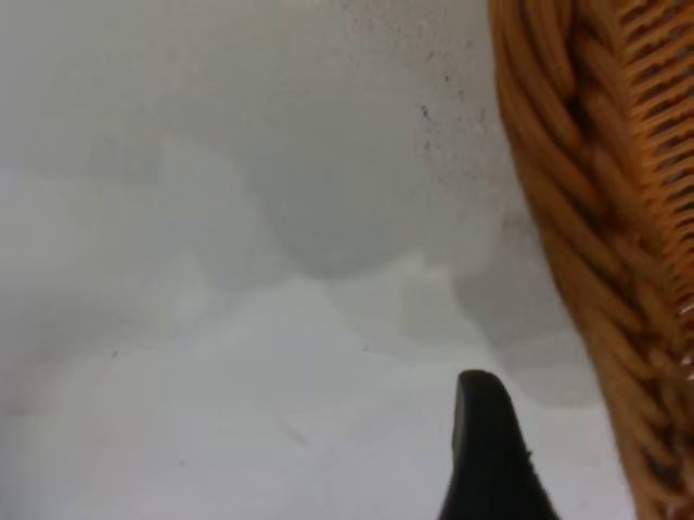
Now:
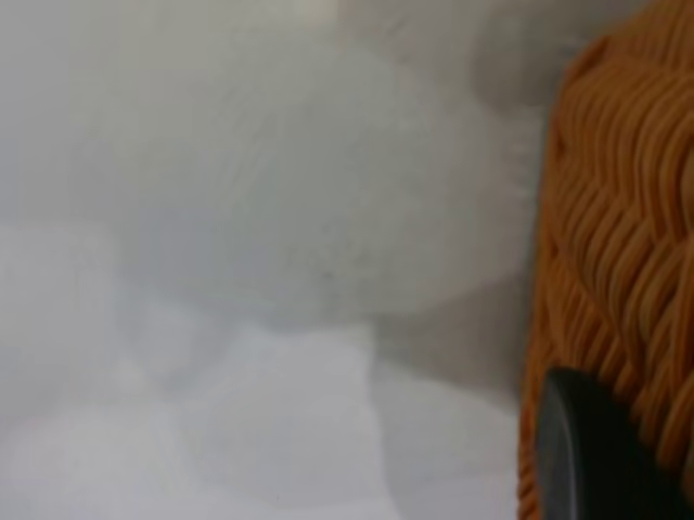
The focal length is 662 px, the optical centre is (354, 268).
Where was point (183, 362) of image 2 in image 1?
[290, 206]
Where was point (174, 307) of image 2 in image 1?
[285, 148]
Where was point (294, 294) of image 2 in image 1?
[394, 141]
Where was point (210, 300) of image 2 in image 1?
[318, 144]
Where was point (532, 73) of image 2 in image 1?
out of view
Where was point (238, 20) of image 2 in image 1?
out of view
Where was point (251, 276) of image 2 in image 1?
[356, 121]
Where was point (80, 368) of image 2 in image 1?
[199, 206]
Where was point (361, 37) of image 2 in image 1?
out of view
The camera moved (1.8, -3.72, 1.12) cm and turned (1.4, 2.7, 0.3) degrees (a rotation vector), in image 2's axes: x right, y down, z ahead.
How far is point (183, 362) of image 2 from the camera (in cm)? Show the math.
Same point in image 1: (290, 206)
Lens distortion: small
With the camera's turn undone = (290, 206) rotated by (-1.4, -2.7, -0.3) degrees = (258, 222)
Shift in y = 222 - 362 = -140 px
Pixels from centre = 222 - 268 = -46 px
Depth = (focal length * move down - pixels from centre * move ahead) / shift = (662 * (-3.72) - (-46) * 1.12) / (-140) = (-2462.64 - (-51.52)) / (-140) = -2411.12 / (-140) = 17.2 cm
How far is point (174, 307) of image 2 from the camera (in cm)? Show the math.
Same point in image 1: (285, 148)
Lens distortion: small
With the camera's turn undone = (285, 148) rotated by (-1.4, -2.7, -0.3) degrees = (253, 164)
Shift in y = 164 - 307 = -143 px
Pixels from centre = 164 - 268 = -104 px
Depth = (focal length * move down - pixels from centre * move ahead) / shift = (662 * (-3.72) - (-104) * 1.12) / (-143) = (-2462.64 - (-116.48)) / (-143) = -2346.16 / (-143) = 16.4 cm
